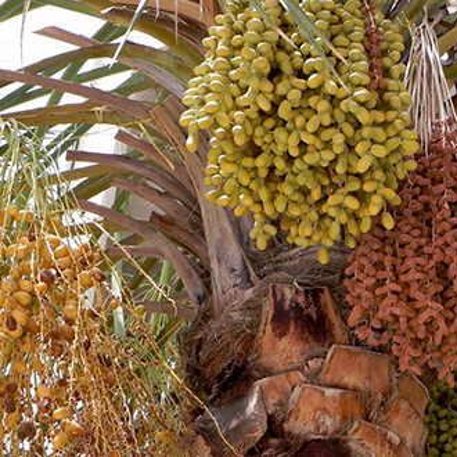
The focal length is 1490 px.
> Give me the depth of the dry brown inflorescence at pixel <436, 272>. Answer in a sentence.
I'd estimate 2.57 m.
